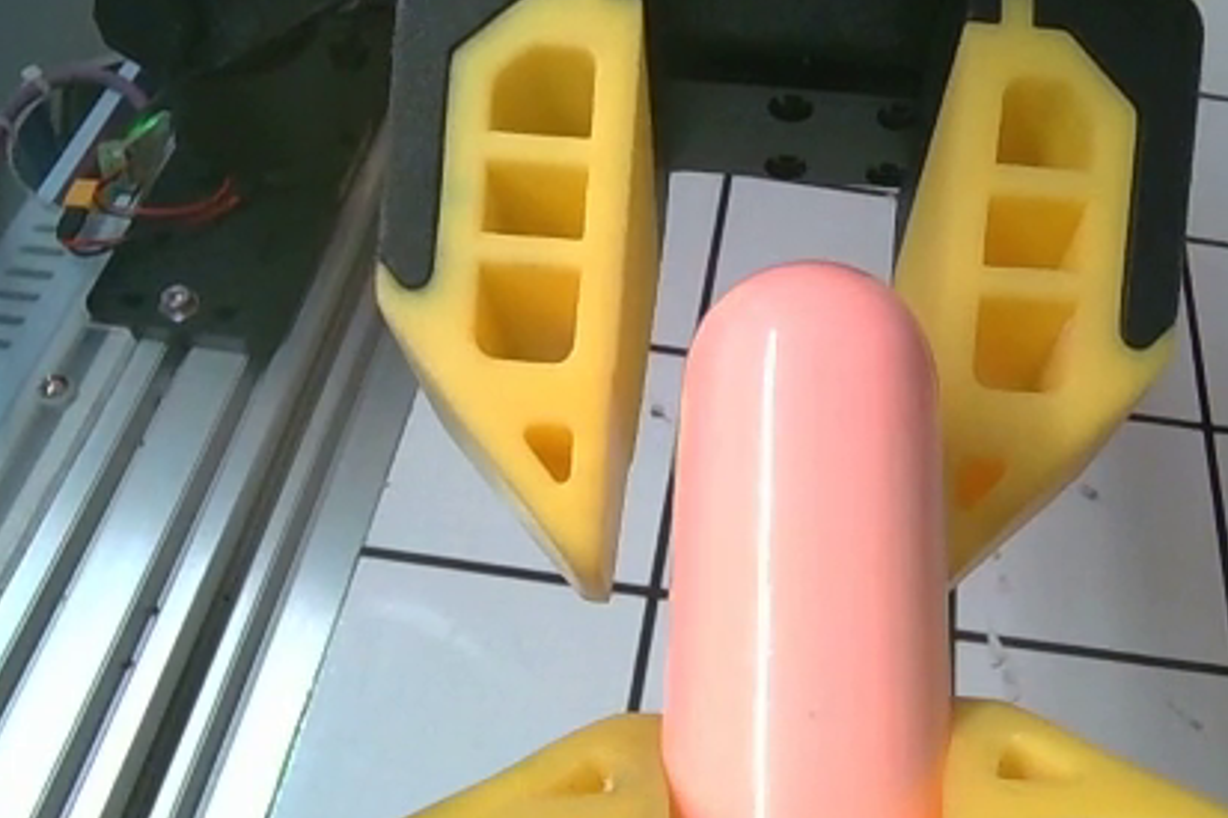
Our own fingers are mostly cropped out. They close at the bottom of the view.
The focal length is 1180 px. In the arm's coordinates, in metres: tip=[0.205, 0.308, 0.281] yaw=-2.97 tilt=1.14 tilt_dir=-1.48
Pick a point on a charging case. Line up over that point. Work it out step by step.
Charging case: at (801, 611)
Going straight down, the gripper lands at: (801, 785)
Offset right in the picture ~ -0.003 m
Offset up in the picture ~ 0.005 m
Picture right, in the arm's axes = (cos(yaw), sin(yaw)) = (cos(-2.97), sin(-2.97)) = (-0.985, -0.171)
Picture up, in the arm's axes = (-sin(yaw), cos(yaw)) = (0.171, -0.985)
Move = offset right * picture right + offset up * picture up = -0.003 * (-0.985, -0.171) + 0.005 * (0.171, -0.985) = (0.004, -0.004) m
Target = tip + move = (0.205, 0.308) + (0.004, -0.004) = (0.209, 0.304) m
Distance to move = sqrt(0.004**2 + (-0.004)**2) = 0.006 m
Lined up before moving (within 0.02 m)? 0.006 < 0.02, so yes
